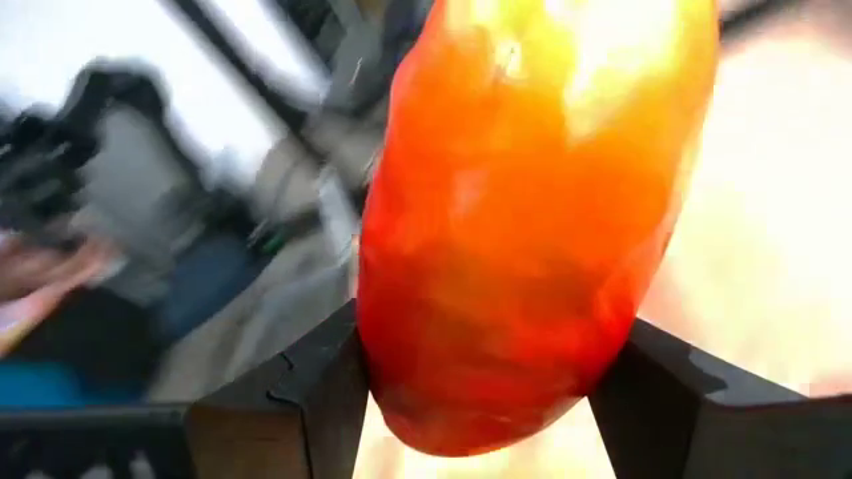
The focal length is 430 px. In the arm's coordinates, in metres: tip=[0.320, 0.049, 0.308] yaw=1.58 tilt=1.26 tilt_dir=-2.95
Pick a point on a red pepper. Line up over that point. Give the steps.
Red pepper: pixel (551, 92)
Spot straight below the gripper: below the image
Gap right in the image: about 0.035 m
Gap up in the image: about -0.013 m, after correcting for the viewing angle (in raw pixels, the point is above the landing spot)
Image right, in the arm's axes = (cos(yaw), sin(yaw)) = (cos(1.58), sin(1.58)) = (-0.009, 1.000)
Image up, in the arm's axes = (-sin(yaw), cos(yaw)) = (-1.000, -0.009)
Move = gap right * image right + gap up * image up = 0.035 * (-0.009, 1.000) + (-0.013) * (-1.000, -0.009) = (0.013, 0.035) m
Target = tip + move = (0.320, 0.049) + (0.013, 0.035) = (0.333, 0.084) m
Distance to move = sqrt(0.013^2 + 0.035^2) = 0.037 m
Already lined up (within 0.02 m)? 0.037 >= 0.02, so no
